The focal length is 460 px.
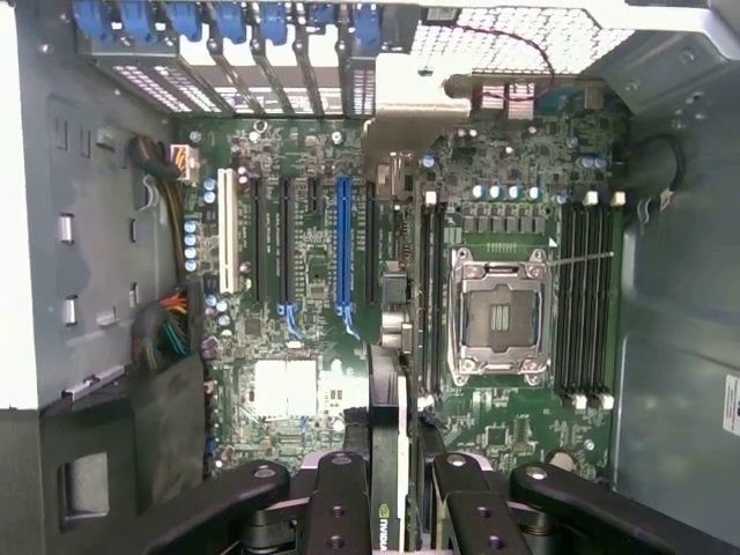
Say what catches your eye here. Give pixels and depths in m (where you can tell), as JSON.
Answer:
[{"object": "gpu", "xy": [392, 383]}, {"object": "motherboard", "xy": [308, 249], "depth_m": 0.330}]

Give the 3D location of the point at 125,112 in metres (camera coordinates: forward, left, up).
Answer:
(0.259, 0.140, 0.098)

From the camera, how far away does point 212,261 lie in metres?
0.328

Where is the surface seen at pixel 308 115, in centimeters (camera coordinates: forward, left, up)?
(31.8, 4.3, 11.8)

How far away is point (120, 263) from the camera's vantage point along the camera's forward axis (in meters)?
0.257

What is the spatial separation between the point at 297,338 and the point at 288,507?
0.801 ft

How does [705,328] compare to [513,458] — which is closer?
[705,328]

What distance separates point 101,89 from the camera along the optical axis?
0.234 metres

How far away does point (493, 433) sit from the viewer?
34.6 cm

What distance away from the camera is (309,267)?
1.085 ft

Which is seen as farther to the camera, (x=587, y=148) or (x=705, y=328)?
(x=587, y=148)

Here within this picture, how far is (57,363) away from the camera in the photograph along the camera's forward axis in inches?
7.93

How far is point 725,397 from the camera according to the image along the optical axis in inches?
9.47

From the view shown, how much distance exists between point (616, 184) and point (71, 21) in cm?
34.6

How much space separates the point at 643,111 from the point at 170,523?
1.043 feet

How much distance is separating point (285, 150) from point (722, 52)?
9.80 inches

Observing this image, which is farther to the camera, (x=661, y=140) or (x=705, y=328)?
(x=661, y=140)

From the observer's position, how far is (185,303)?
30.8 centimetres
